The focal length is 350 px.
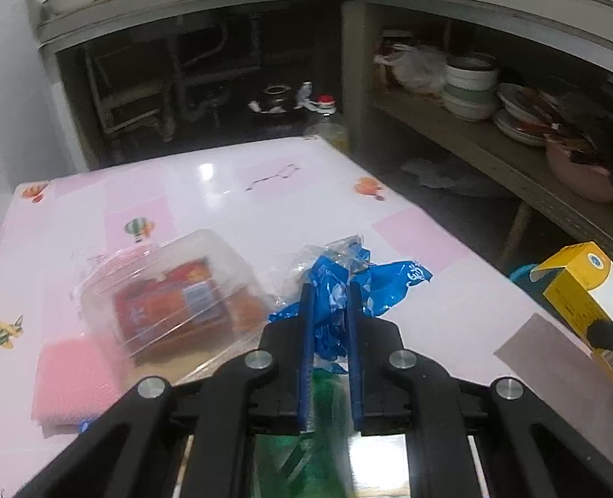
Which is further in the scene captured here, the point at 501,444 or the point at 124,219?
the point at 124,219

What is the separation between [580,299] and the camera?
16.9cm

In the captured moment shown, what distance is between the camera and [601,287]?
0.167 meters

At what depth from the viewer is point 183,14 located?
89.5 centimetres

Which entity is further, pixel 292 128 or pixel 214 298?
pixel 292 128

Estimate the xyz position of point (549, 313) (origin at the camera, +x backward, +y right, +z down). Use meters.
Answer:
(-0.275, 0.234, 0.071)

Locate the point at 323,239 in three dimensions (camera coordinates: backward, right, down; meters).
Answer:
(-0.374, 0.018, -0.010)

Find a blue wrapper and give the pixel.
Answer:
(358, 279)

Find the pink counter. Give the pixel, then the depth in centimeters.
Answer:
(228, 183), 46.5 centimeters

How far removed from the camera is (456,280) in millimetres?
319

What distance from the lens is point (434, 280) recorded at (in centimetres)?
32.1

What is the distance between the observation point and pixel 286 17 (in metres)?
1.215

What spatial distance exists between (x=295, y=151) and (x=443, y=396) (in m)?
0.495

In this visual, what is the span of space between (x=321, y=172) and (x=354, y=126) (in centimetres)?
76.8

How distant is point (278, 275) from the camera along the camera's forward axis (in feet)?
1.120

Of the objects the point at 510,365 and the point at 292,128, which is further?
the point at 292,128

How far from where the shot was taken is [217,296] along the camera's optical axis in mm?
256

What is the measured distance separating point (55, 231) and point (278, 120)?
0.943 m

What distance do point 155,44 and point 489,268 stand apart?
1462 mm
